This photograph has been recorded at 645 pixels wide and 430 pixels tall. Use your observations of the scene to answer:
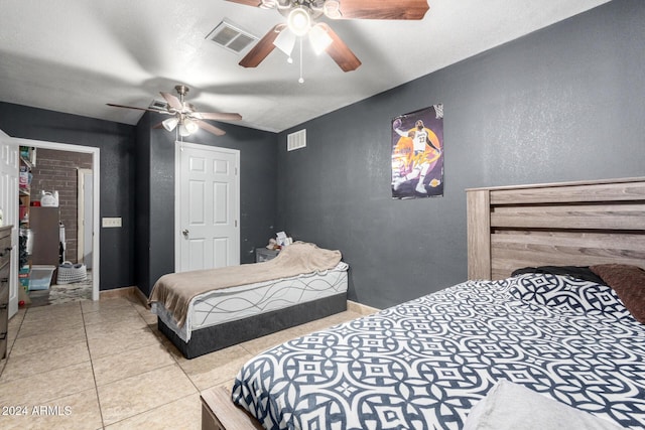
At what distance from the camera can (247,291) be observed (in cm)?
261

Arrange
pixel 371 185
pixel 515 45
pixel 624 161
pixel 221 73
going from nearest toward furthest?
1. pixel 624 161
2. pixel 515 45
3. pixel 221 73
4. pixel 371 185

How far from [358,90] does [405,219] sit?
1480 mm

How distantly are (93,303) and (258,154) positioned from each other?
2975 millimetres

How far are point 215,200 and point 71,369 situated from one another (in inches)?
95.5

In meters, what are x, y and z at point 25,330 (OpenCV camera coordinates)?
(-2.89, 1.13, 2.81)

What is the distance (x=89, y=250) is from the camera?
579cm

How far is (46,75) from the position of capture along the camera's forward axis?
2729 millimetres

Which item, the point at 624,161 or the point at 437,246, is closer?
the point at 624,161

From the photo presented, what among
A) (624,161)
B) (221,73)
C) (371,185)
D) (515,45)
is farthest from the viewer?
(371,185)

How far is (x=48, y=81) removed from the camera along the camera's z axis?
9.33 ft

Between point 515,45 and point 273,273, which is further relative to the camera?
point 273,273

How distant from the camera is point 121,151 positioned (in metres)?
4.12

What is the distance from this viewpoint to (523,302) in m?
1.59

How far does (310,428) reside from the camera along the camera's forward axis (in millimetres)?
742

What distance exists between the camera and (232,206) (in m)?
4.30

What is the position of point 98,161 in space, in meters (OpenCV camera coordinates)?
(-3.05, -0.73, 3.93)

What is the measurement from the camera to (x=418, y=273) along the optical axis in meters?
2.83

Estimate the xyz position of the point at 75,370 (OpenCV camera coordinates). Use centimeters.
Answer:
(-183, 114, 213)

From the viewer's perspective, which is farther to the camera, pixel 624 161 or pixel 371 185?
pixel 371 185

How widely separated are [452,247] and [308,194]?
2123 mm

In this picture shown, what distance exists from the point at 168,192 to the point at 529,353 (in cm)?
389

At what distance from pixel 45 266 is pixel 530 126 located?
6.77 meters
